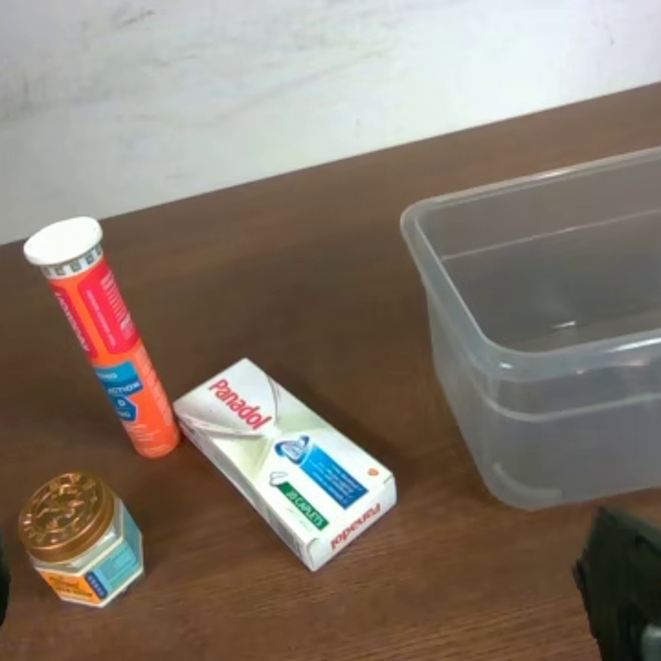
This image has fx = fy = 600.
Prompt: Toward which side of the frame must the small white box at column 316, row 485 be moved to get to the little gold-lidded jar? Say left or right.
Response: left

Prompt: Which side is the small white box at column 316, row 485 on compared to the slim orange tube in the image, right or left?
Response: right

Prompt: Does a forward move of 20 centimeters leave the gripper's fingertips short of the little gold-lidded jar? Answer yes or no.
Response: no

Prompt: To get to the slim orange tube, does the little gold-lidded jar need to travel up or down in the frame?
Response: up

